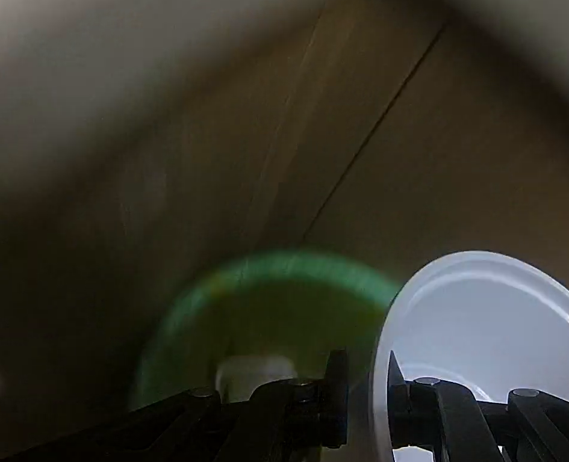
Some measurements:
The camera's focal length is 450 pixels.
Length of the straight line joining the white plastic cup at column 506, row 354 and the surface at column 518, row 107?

It comes to 13.1 cm.

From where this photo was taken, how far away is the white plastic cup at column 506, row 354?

16.9 cm from the camera.

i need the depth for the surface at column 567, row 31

About 15.7 cm from the camera.

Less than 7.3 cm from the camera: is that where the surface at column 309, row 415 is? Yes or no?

no

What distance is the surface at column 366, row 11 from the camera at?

Roughly 19.7 cm from the viewpoint.

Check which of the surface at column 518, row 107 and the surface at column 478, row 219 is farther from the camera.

It would be the surface at column 478, row 219.

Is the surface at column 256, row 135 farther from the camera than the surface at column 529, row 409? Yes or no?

yes

